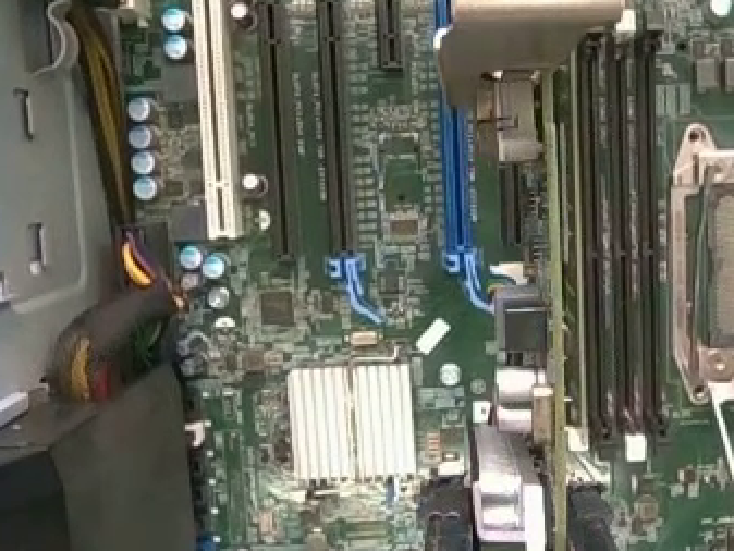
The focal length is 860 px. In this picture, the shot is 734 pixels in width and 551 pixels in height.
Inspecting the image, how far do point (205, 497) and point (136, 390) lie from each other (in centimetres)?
8.0

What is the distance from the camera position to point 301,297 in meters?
0.315

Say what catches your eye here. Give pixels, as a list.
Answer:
- gpu (523, 5)

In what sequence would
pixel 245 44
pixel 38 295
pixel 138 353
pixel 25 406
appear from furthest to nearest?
pixel 245 44 > pixel 138 353 > pixel 38 295 > pixel 25 406

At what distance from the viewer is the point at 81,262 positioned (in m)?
0.290

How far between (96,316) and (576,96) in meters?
0.172

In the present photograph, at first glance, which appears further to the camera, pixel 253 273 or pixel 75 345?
pixel 253 273

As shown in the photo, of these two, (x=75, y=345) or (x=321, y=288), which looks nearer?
(x=75, y=345)

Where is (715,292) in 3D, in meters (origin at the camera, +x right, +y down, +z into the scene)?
(0.127, 0.007, 0.302)

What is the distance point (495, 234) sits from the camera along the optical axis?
30.7cm

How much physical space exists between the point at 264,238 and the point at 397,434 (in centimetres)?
8.5

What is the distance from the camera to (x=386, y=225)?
31.0 cm

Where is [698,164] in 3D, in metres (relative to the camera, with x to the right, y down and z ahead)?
(0.119, -0.040, 0.296)

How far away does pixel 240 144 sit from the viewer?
309 mm

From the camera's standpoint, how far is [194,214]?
1.022ft

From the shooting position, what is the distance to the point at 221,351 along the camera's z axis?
320 mm

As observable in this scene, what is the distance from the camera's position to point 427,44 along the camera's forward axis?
300mm

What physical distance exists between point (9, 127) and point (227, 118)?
2.90 inches
